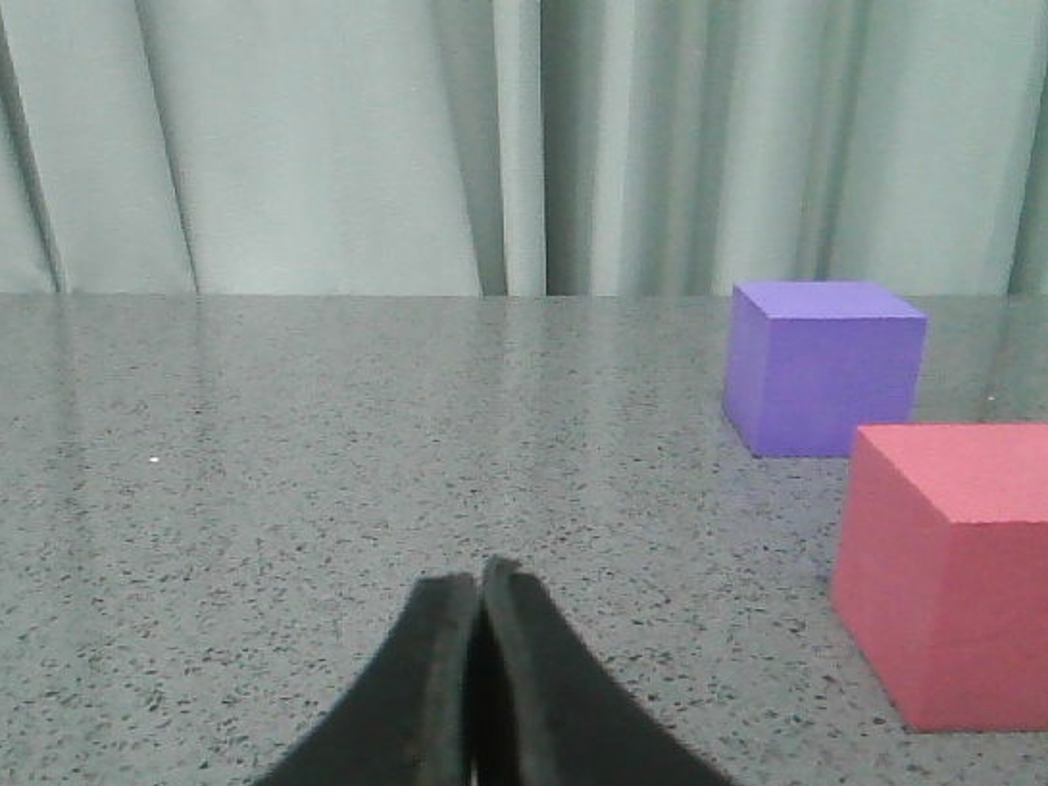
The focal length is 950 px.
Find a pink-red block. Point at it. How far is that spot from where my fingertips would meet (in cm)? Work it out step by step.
Where the fingertips would meet: at (471, 691), depth ≈ 11.6 cm
Pink-red block: at (962, 565), depth ≈ 22.1 cm
Forward = object depth − fingertip depth = 22.1 − 11.6 = 10.5 cm
Right of the fingertips ≈ 11.3 cm
Down from the fingertips ≈ 0.0 cm
Distance = √(forward² + right² + down²) = √(10.5² + 11.3² + 0.0²) = 15.4 cm
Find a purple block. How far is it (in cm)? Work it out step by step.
Location: (825, 354)
Edges: (727, 368), (918, 368)
Apparent size = 918 − 727 = 191 px
Physical size ≈ 7.9 cm
Distance from the camera = focal length × physical size / apparent size = 950 × 7.9 / 191 = 39.3 cm
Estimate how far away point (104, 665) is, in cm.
26.6
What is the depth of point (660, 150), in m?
0.63
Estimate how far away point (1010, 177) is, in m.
0.60
